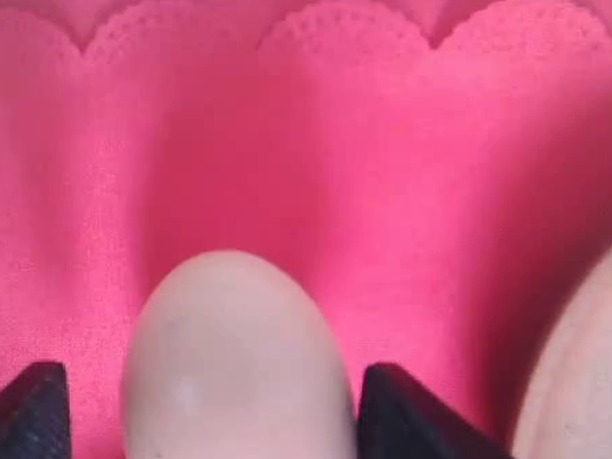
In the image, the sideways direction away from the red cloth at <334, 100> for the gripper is left.
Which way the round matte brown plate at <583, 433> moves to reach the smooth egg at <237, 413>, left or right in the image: left.
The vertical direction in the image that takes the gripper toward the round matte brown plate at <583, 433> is down.
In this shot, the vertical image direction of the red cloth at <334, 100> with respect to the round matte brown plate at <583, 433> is up.
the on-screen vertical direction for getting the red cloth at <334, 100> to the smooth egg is down
